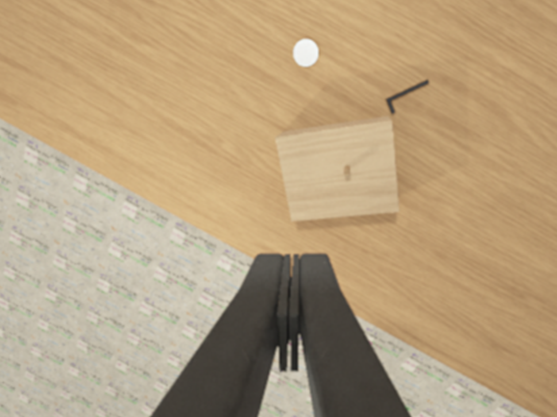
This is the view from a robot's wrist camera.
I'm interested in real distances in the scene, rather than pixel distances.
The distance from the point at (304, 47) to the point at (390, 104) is 0.106 metres.
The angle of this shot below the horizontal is 63°.
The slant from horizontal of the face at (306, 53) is 0°.
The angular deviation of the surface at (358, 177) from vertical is 90°.
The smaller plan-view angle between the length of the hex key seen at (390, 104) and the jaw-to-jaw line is 26°.
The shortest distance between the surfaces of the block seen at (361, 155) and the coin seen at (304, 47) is 0.064 metres.
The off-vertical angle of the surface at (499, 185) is 90°.
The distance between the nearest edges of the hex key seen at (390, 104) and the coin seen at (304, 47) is 0.082 metres.
